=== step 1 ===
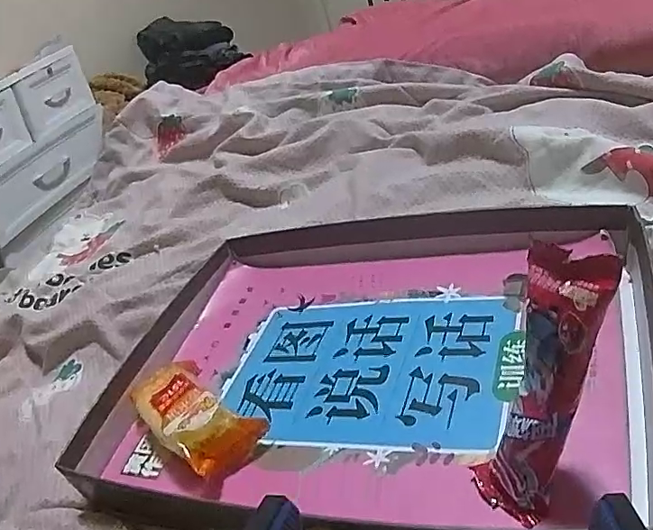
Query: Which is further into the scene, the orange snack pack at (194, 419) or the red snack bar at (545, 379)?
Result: the orange snack pack
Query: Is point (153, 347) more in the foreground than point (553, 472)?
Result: nope
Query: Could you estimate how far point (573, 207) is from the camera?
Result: about 32.2 centimeters
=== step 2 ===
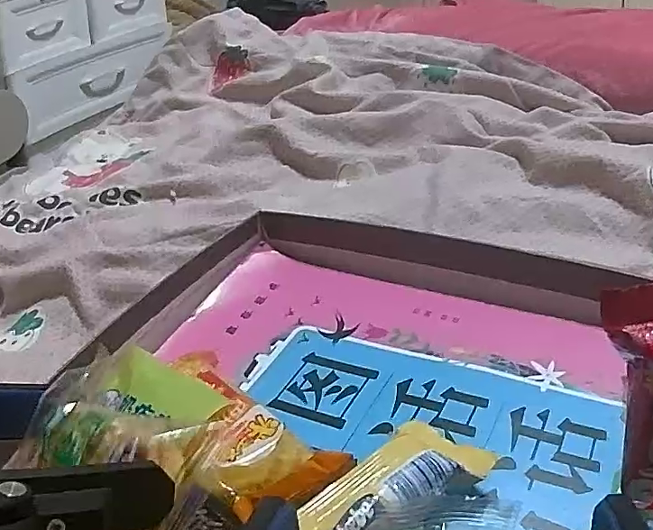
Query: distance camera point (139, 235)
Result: about 37.1 centimeters
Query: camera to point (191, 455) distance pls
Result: about 14.6 centimeters
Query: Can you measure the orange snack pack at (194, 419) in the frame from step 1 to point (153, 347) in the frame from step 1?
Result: about 10.8 centimeters
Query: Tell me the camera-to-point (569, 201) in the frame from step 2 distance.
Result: about 34.0 centimeters
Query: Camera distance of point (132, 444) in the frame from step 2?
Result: about 14.3 centimeters
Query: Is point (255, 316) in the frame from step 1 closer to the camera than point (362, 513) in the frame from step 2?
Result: nope
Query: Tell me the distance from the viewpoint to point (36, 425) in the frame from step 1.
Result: about 36.8 centimeters
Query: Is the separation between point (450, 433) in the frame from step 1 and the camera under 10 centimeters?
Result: nope
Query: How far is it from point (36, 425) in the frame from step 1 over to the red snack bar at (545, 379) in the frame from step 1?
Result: about 36.6 centimeters
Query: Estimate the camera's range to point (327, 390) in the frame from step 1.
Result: about 29.3 centimeters
